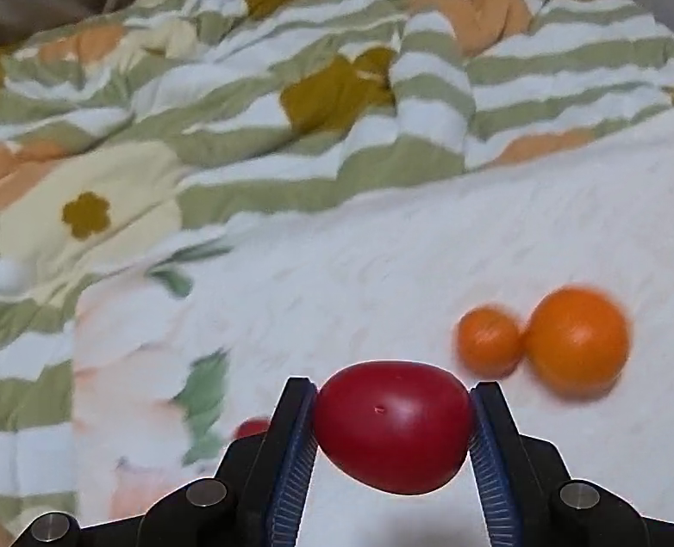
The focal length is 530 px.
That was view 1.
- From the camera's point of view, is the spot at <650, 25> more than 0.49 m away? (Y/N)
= Y
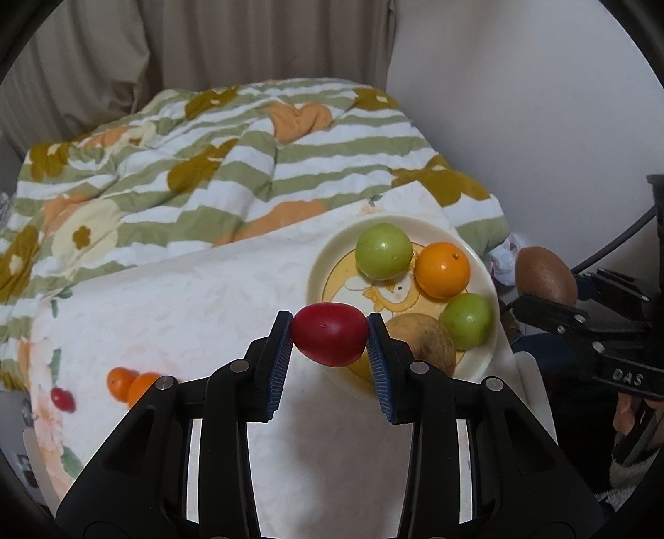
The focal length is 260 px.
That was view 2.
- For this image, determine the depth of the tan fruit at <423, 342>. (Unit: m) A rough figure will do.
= 0.16
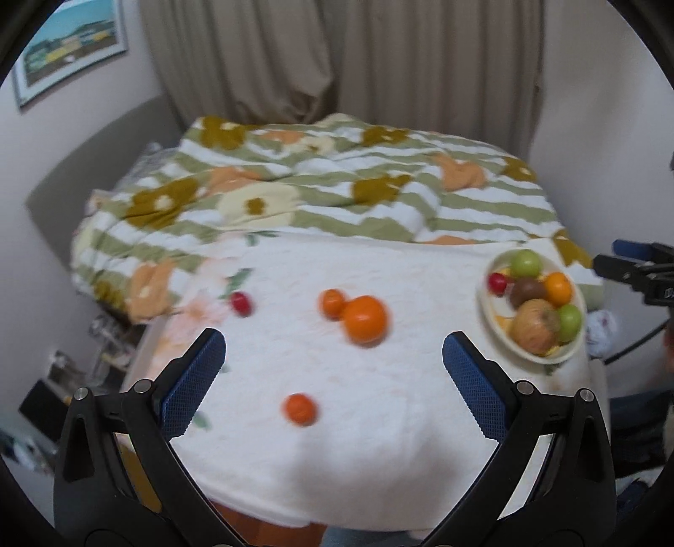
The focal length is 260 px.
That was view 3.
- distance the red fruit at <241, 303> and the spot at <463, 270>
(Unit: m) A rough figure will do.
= 0.33
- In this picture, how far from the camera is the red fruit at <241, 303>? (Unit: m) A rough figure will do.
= 0.33
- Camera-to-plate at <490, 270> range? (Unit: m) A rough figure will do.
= 0.33
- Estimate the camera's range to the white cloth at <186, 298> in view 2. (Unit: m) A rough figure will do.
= 0.23
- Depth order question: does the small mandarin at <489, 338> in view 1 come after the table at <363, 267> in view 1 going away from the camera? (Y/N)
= N
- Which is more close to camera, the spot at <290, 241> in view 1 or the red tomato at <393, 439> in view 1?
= red tomato at <393, 439> in view 1
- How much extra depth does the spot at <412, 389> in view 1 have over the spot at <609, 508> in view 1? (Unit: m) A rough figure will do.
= 0.04
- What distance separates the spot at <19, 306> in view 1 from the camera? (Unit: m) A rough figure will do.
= 0.59
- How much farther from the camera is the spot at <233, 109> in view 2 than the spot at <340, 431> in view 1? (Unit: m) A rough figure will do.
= 0.66
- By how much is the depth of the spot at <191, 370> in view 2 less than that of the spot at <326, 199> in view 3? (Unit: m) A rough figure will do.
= 0.58
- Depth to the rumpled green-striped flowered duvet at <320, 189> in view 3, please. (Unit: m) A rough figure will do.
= 0.81
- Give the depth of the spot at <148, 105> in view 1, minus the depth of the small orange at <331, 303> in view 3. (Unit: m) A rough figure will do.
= 0.47
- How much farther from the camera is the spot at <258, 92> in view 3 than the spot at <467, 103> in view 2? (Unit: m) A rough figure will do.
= 0.47
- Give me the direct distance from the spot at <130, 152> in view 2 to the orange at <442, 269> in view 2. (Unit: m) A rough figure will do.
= 0.87
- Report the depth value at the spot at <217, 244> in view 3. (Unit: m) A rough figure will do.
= 0.44
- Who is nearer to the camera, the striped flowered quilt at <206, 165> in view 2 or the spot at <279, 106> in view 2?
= striped flowered quilt at <206, 165> in view 2
